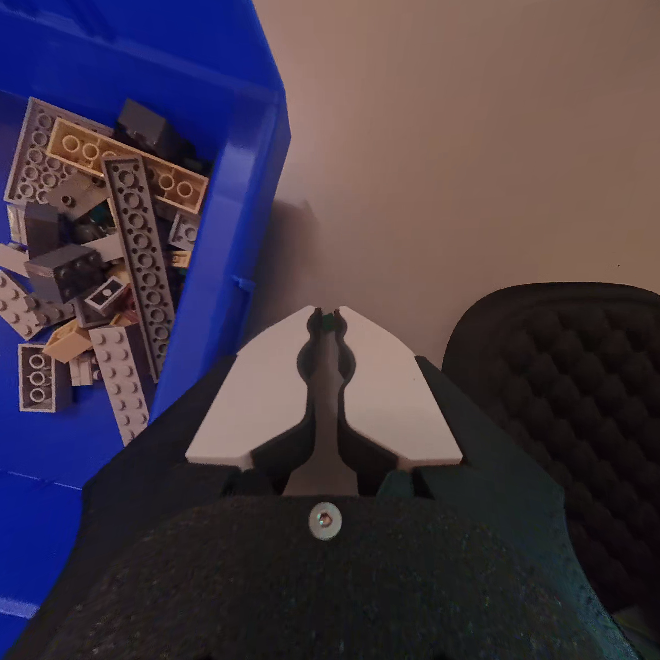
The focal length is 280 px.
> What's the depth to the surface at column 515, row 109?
It's roughly 5.5 in from the lens.
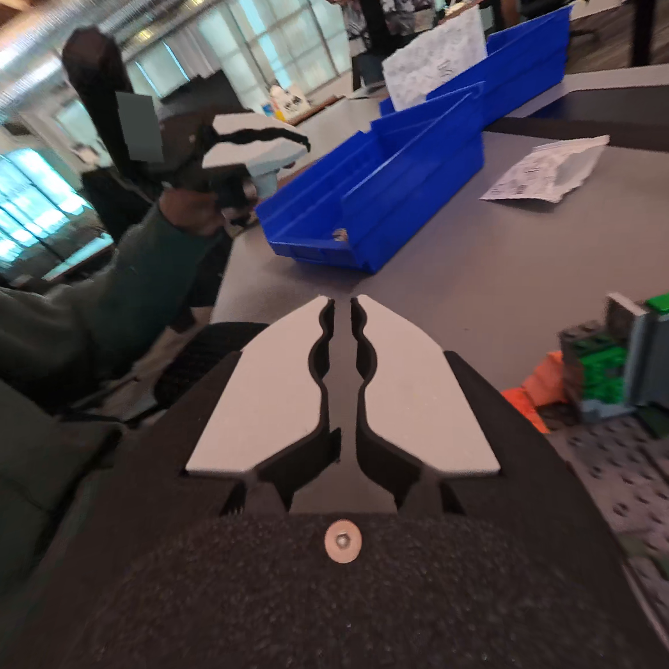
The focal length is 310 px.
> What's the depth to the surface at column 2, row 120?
It's roughly 177.0 in from the lens.
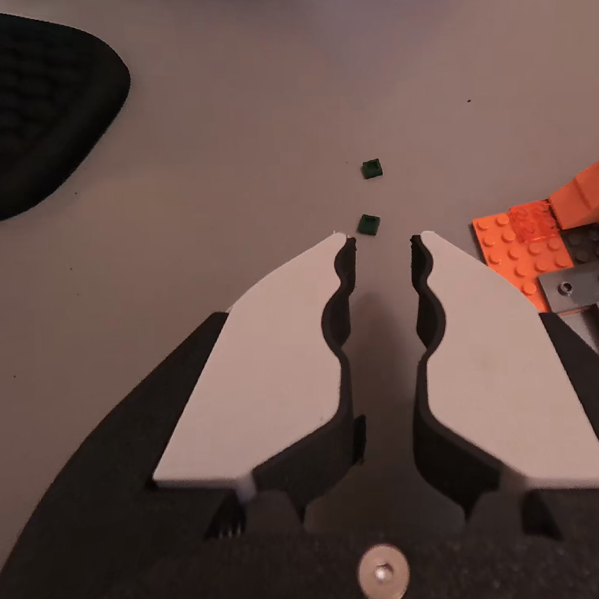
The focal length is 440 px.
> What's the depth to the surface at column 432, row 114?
It's roughly 7.9 in from the lens.
